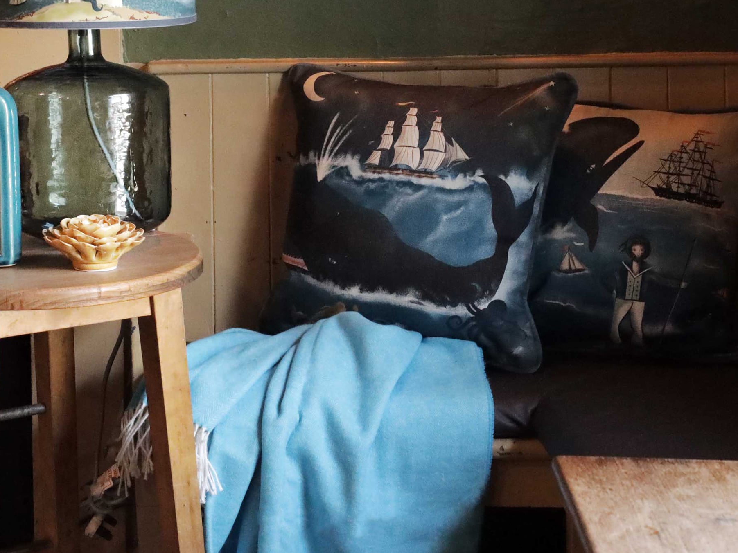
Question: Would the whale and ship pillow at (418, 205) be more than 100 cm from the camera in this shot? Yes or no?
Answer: Yes

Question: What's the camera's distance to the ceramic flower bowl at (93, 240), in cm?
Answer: Roughly 207 cm

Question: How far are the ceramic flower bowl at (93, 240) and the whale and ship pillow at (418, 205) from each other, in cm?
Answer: Roughly 61 cm

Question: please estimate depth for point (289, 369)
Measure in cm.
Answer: Roughly 229 cm

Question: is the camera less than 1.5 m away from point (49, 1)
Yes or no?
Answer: No

